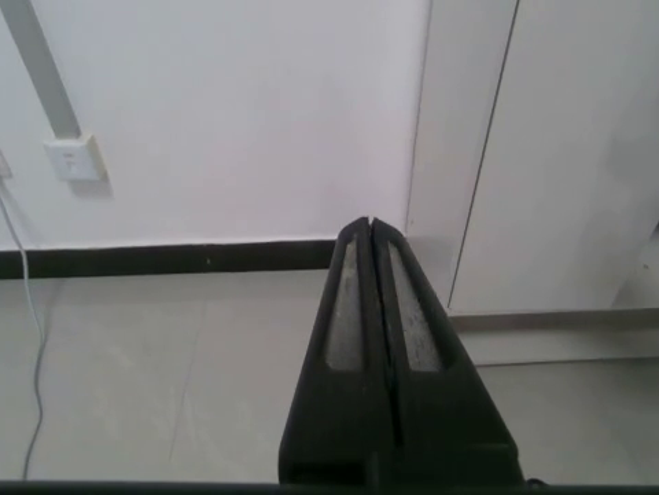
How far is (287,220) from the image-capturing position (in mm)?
679

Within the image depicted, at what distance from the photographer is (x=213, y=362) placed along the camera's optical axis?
611mm

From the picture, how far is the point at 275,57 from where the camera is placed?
0.540 metres

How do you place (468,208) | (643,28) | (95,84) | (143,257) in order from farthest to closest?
(143,257)
(95,84)
(468,208)
(643,28)

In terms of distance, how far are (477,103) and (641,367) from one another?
49.6 centimetres

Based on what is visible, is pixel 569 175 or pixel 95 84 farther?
pixel 95 84

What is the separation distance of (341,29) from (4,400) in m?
0.634

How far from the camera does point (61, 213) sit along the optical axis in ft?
2.112

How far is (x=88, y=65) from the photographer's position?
53.0 cm

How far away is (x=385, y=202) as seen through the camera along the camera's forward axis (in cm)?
67.2

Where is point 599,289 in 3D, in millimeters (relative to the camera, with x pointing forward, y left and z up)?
(519, -319, -50)

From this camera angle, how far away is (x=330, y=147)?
61.3 cm

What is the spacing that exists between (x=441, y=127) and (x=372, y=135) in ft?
0.434

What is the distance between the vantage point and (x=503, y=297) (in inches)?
20.29

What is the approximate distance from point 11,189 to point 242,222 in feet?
1.046

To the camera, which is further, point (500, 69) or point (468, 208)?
point (468, 208)

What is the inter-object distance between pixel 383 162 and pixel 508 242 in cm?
23.3

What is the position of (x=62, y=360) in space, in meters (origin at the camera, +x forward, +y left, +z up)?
(0.611, 0.371, -0.157)

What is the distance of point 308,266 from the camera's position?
71.9cm

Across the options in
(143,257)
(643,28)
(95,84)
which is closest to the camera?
(643,28)

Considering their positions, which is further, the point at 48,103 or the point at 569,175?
the point at 48,103

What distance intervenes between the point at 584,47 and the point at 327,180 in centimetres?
36.8

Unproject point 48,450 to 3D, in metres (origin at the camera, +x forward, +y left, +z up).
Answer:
(0.527, 0.339, -0.244)
